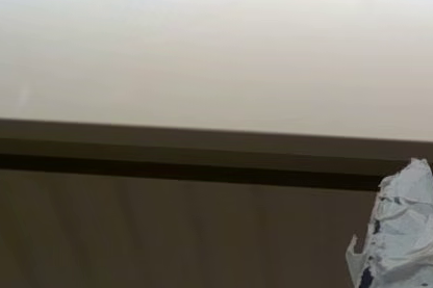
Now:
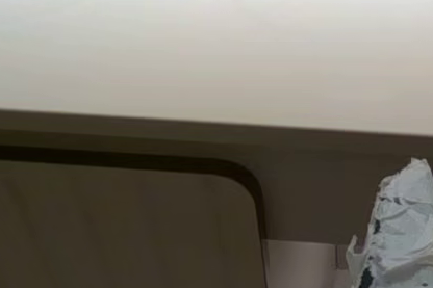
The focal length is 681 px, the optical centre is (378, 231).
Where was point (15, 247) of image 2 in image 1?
[242, 272]
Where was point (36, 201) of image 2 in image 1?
[281, 224]
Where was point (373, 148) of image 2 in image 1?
out of view
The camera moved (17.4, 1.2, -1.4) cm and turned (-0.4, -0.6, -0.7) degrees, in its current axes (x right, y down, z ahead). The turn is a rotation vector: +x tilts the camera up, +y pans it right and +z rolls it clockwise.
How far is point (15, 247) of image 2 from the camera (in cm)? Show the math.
In image 1: (242, 272)
Lens distortion: small
Without the rotation = (242, 272) rotated by (0.4, 0.6, 0.7) degrees = (249, 266)
Parallax in x = 249 - 15 = 234 px
Pixels from centre = 249 - 378 = -129 px
Depth = (focal length · move right - pixels from centre · move ahead) / parallax = (681 · 17.4 - (-129) · (-1.4)) / 234 = (11849.4 - 180.6) / 234 = 11668.8 / 234 = 49.9 cm
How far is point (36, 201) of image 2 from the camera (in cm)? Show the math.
In image 1: (281, 224)
Lens distortion: small
Without the rotation = (281, 224) rotated by (0.4, 0.6, 0.7) degrees = (288, 218)
Parallax in x = 288 - 36 = 252 px
Pixels from centre = 288 - 378 = -90 px
Depth = (focal length · move right - pixels from centre · move ahead) / parallax = (681 · 17.4 - (-90) · (-1.4)) / 252 = (11849.4 - 126) / 252 = 11723.4 / 252 = 46.5 cm
